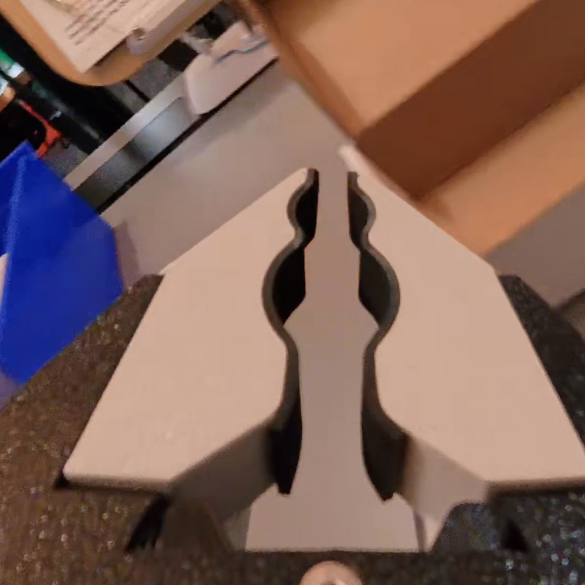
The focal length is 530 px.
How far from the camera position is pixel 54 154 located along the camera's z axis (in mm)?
3332

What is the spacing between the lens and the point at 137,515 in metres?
0.065

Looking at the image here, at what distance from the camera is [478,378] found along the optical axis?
0.253ft

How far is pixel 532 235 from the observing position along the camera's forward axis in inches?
6.68

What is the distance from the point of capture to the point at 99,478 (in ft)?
0.228

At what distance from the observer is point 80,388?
0.263ft

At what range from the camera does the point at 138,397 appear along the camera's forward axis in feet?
0.256

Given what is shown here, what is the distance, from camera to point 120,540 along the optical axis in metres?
0.063
